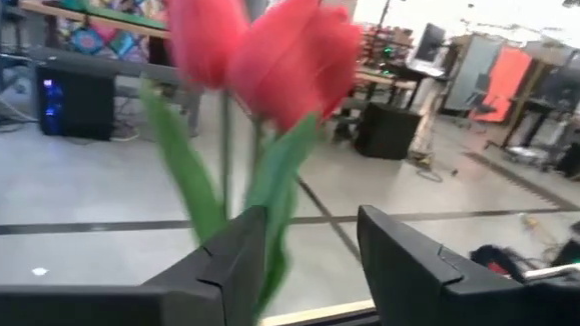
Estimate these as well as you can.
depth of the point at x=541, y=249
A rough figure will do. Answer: 270 cm
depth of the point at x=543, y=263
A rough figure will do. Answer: 248 cm
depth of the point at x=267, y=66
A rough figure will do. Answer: 10 cm
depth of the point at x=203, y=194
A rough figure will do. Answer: 12 cm
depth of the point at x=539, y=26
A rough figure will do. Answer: 489 cm
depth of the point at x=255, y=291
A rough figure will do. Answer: 8 cm
